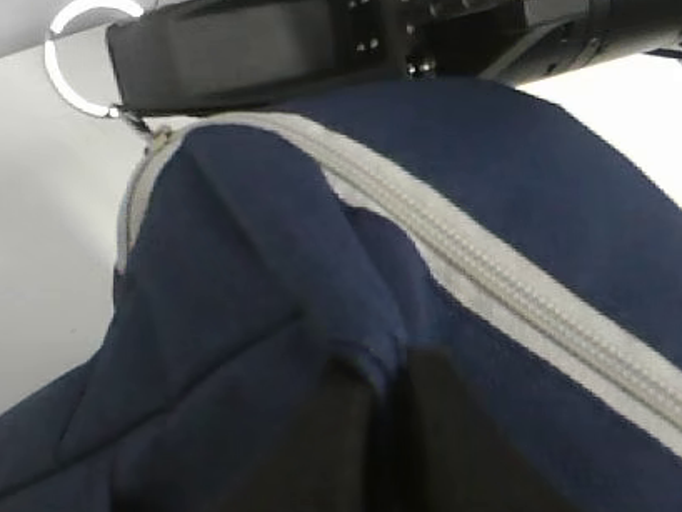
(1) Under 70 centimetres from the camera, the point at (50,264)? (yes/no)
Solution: Yes.
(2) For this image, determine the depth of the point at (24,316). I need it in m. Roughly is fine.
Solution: Estimated at 0.34 metres.
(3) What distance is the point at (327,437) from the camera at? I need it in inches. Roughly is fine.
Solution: It's about 4 inches away.
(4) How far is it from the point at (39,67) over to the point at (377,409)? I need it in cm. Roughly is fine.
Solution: I'd say 37 centimetres.
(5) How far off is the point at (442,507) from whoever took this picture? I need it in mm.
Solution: 77 millimetres.
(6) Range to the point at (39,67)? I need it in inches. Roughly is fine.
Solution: About 17 inches from the camera.
